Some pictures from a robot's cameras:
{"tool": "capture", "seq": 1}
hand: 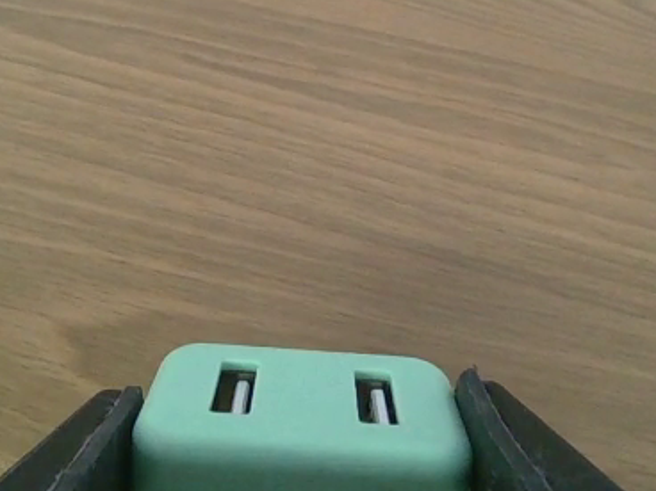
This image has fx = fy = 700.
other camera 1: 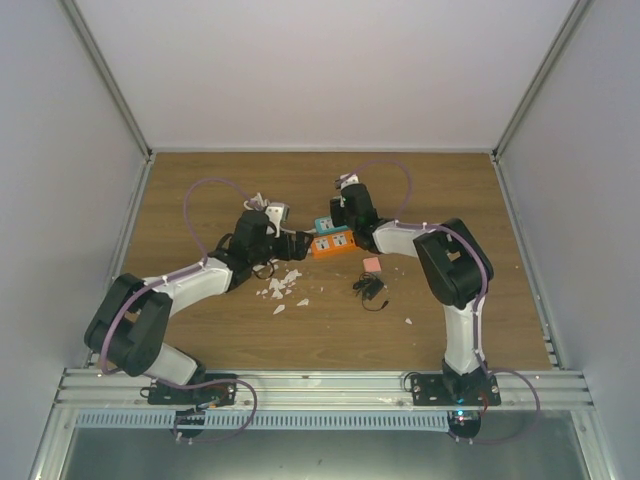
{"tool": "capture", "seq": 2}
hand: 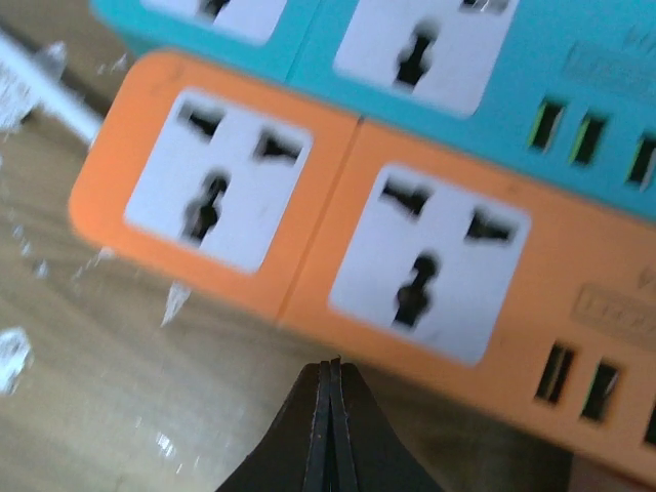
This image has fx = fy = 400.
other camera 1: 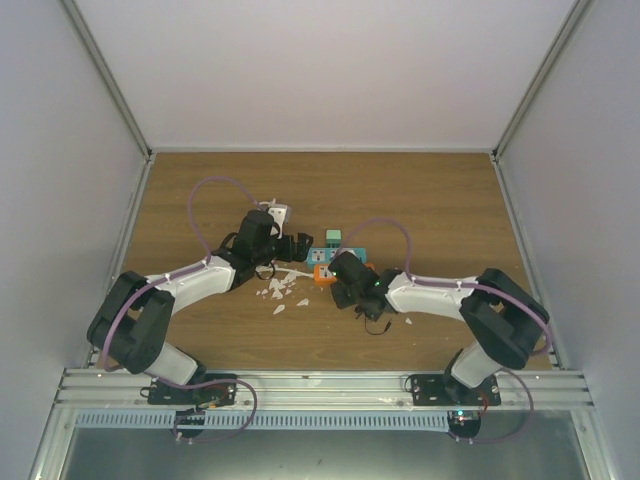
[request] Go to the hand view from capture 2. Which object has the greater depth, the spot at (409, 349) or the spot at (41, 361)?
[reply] The spot at (41, 361).
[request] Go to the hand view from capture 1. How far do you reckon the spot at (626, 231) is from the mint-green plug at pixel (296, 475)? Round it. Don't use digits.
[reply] Fourteen centimetres.
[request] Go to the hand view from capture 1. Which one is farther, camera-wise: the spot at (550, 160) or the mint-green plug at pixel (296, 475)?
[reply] The spot at (550, 160).
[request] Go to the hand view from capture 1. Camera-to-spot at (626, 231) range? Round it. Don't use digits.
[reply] Nineteen centimetres.
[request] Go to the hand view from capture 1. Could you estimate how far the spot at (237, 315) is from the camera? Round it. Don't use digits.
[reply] Eighteen centimetres.
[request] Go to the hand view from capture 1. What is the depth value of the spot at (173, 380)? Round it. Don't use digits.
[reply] Nine centimetres.
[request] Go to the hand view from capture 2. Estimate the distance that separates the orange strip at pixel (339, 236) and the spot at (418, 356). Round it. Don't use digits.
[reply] Three centimetres.
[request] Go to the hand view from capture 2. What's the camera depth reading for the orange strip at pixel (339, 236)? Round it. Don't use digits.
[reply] Nine centimetres.
